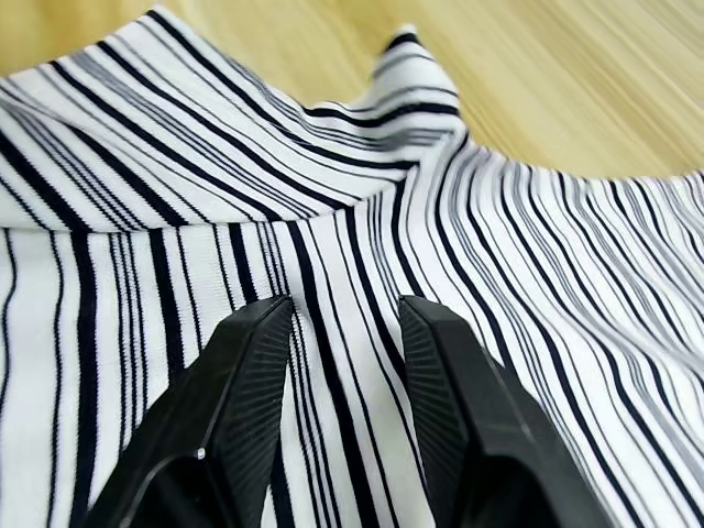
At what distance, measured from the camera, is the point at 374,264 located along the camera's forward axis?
121mm

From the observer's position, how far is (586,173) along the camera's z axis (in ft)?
0.582

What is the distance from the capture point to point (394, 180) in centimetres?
13.6

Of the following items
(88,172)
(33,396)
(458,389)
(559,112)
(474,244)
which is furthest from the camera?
(559,112)

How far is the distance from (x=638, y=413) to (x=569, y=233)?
79mm

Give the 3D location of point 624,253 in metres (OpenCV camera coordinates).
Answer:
(0.128, -0.013, 0.156)

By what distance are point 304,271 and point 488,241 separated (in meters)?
0.081

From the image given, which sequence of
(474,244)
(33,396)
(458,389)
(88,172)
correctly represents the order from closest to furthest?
(458,389) → (33,396) → (88,172) → (474,244)

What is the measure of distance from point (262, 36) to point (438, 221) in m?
0.119

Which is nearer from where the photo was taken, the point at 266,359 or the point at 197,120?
the point at 266,359

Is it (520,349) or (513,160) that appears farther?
(513,160)

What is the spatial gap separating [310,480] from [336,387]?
0.080 ft

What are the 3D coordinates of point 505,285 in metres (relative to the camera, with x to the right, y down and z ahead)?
(0.062, 0.001, 0.134)

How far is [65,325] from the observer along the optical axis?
0.289 feet

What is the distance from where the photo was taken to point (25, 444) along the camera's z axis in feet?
0.245

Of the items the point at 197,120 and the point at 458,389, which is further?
the point at 197,120

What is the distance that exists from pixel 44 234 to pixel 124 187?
0.082 feet

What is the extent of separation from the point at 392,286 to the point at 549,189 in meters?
0.105

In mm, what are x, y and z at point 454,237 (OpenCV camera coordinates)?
(42, -19, 138)

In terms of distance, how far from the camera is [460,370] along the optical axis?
6.2cm

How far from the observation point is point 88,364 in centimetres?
8.6

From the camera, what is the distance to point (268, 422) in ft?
0.248

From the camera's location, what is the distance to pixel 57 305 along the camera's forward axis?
8.9cm
